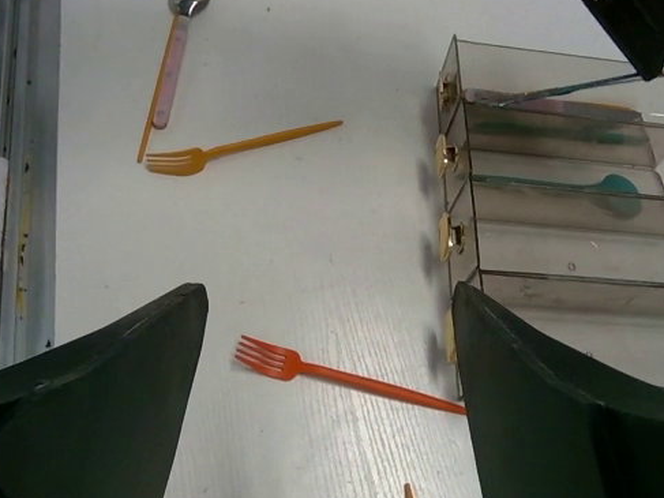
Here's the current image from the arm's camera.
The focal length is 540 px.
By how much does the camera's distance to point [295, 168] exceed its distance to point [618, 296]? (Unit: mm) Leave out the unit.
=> 70
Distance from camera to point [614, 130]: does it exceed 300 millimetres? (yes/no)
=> yes
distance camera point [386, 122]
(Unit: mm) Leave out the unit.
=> 509
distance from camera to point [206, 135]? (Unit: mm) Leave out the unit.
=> 481
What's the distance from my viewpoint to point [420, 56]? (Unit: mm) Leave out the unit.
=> 556
